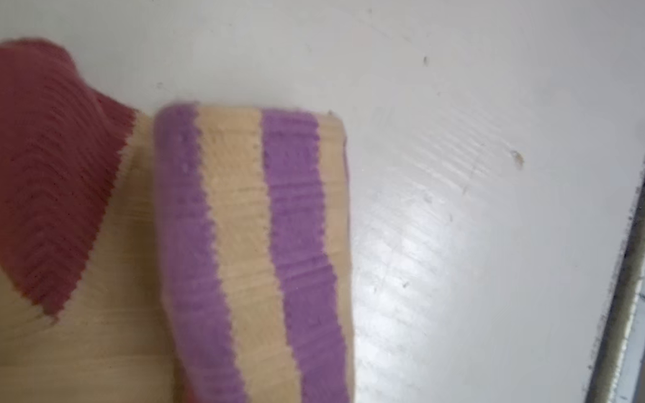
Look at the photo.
Between the surface at (550, 22) and the surface at (460, 277), the lens is nearest to the surface at (460, 277).
Seen from the camera, the surface at (439, 274) lies at a depth of 128 mm.
The surface at (470, 282) is at a depth of 131 mm.
The surface at (333, 28) is at a depth of 134 mm.
Straight-line distance, the surface at (550, 22) to the surface at (439, 274): 100 mm.
